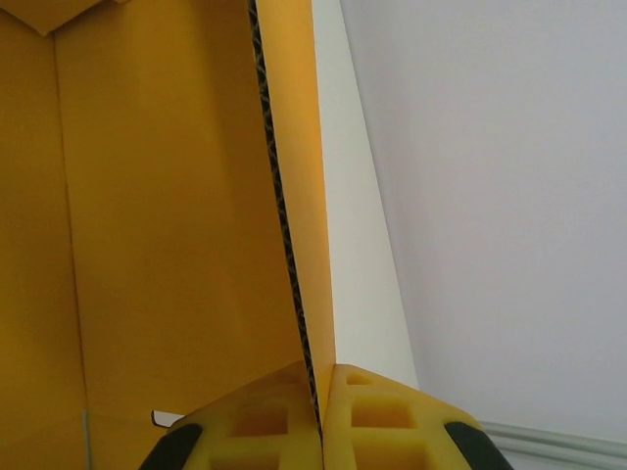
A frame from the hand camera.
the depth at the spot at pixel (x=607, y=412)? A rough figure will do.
0.49 m
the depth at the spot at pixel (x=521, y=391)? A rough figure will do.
0.52 m
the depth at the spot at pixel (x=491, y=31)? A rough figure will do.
0.34 m
